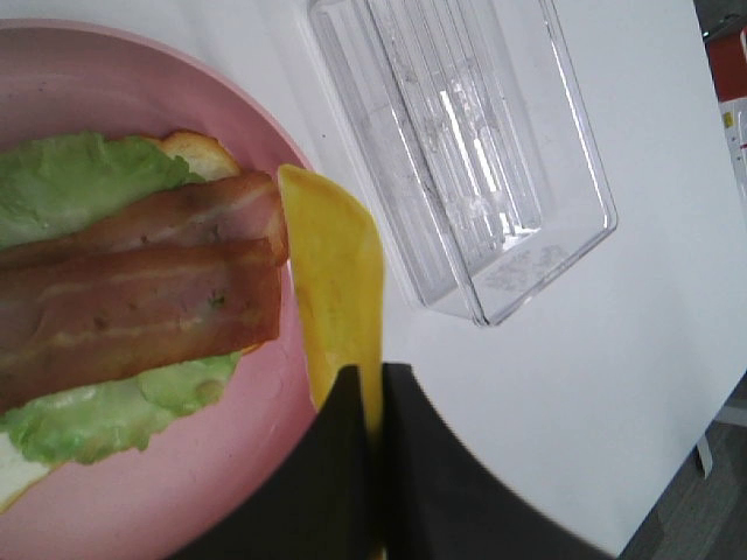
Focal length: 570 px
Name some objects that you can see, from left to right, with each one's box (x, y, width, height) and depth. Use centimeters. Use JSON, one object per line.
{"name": "pink plate", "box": [0, 20, 315, 540], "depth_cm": 22.0}
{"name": "bacon strip", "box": [0, 239, 281, 174], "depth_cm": 19.8}
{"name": "bacon strip", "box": [0, 172, 288, 98], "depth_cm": 23.7}
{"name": "bread slice", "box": [0, 131, 242, 383], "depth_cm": 23.5}
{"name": "green lettuce leaf", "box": [0, 132, 240, 332], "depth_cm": 19.9}
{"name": "clear plastic container", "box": [309, 0, 307, 324], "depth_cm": 35.5}

